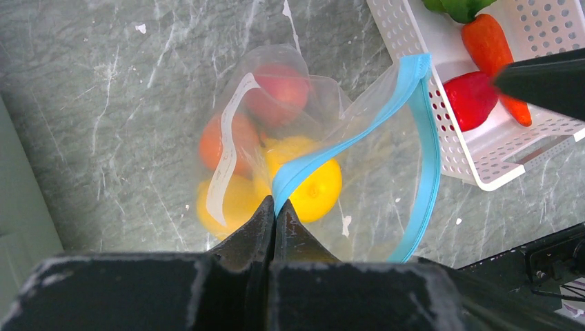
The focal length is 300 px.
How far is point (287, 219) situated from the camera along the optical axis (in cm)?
10.8

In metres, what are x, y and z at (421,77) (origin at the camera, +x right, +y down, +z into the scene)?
(0.065, -0.045, 0.148)

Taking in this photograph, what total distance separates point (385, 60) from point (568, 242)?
414 millimetres

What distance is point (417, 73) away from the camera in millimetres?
145

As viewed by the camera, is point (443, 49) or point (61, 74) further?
point (443, 49)

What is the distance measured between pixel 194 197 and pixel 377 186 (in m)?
0.247

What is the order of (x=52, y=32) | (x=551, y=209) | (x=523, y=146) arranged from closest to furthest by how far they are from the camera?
(x=52, y=32) < (x=523, y=146) < (x=551, y=209)

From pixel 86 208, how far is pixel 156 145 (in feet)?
0.368

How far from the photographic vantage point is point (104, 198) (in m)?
0.359

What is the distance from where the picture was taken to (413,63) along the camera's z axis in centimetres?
14.8

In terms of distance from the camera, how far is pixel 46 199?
0.349m

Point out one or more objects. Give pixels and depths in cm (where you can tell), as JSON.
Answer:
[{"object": "orange carrot", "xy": [493, 45], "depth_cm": 38.4}, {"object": "red toy pepper", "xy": [469, 100], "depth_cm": 35.5}, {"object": "white perforated rectangular basket", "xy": [414, 48]}, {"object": "thin teal-blue zipper strip", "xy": [428, 131]}]

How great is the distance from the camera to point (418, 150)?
423 mm

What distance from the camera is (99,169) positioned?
1.167 feet

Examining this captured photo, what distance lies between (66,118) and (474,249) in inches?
23.01

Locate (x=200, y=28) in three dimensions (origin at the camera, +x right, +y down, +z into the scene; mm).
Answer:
(-112, -170, 362)

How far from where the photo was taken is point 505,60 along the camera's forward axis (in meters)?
0.389

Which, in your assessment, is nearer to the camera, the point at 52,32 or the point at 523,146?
the point at 52,32
